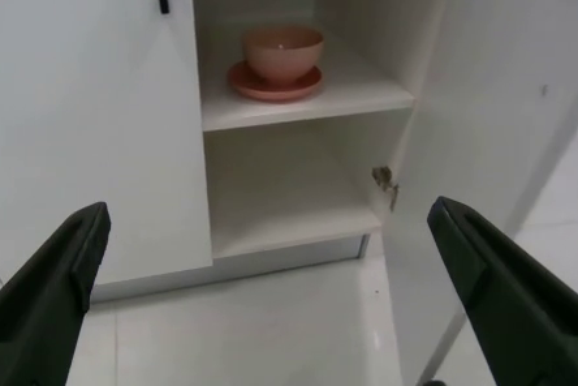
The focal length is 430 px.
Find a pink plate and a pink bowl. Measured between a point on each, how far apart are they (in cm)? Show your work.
Pink plate: pixel (250, 85), depth ≈ 71.0 cm
Pink bowl: pixel (274, 58), depth ≈ 68.8 cm
Offset in the image plane ≈ 5.2 cm
Depth offset = 71.0 − 68.8 = 2.2 cm
Total distance = √(offset in the image plane² + depth offset²) = √(5.2² + 2.2²) = 5.6 cm
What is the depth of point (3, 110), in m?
0.56
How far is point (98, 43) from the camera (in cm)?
53.1
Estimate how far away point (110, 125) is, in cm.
60.3
